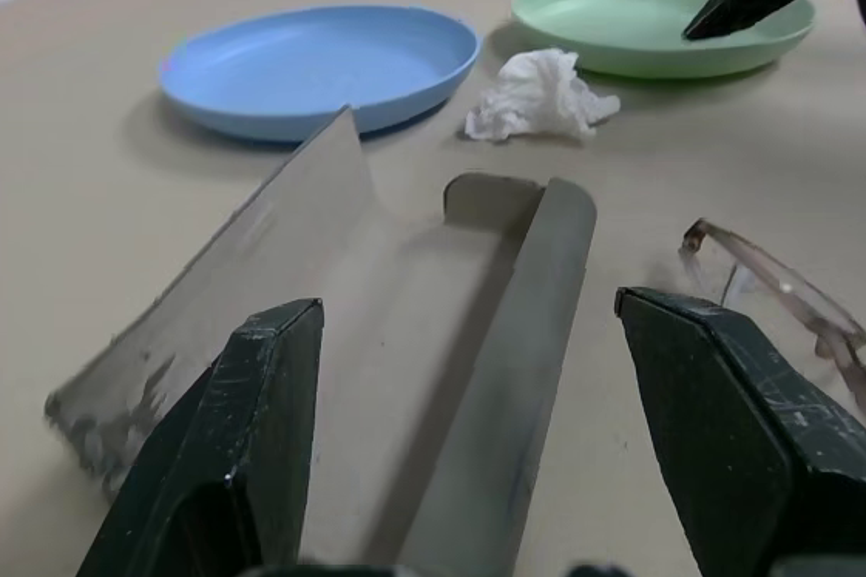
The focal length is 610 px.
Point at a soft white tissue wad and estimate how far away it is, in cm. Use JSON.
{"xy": [537, 96], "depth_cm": 29.0}
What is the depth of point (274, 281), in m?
0.18
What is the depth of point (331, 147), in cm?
21.2
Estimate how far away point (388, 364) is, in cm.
18.4
